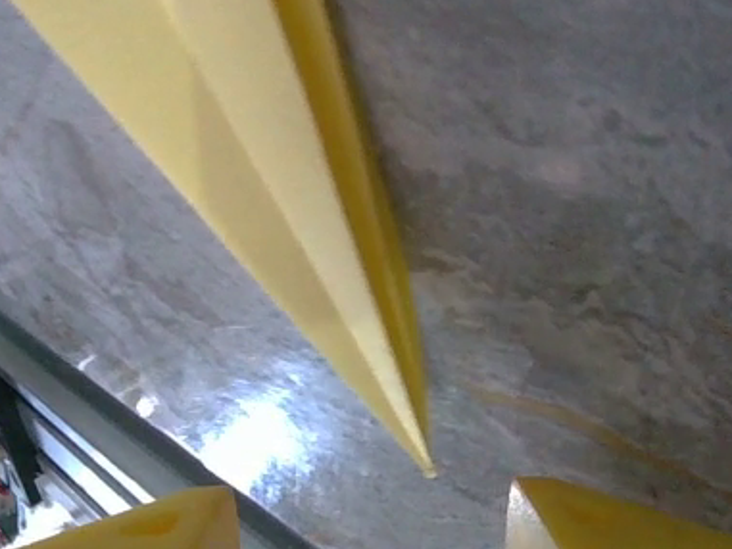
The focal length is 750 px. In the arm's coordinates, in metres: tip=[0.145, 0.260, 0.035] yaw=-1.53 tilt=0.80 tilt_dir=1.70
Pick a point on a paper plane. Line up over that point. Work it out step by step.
Paper plane: pixel (191, 23)
Where the gripper would land: (483, 430)
Offset right in the image ≈ -0.054 m
Offset up in the image ≈ 0.050 m
Image right, in the arm's axes = (cos(yaw), sin(yaw)) = (cos(-1.53), sin(-1.53)) = (0.041, -0.999)
Image up, in the arm's axes = (-sin(yaw), cos(yaw)) = (0.999, 0.041)
Move = offset right × image right + offset up × image up = -0.054 × (0.041, -0.999) + 0.050 × (0.999, 0.041) = (0.048, 0.056) m
Goal = tip + move = (0.145, 0.260) + (0.048, 0.056) = (0.193, 0.316) m
Distance to move = √(0.048² + 0.056²) = 0.074 m
Lined up already (within 0.02 m)? 0.074 ≥ 0.02, so no
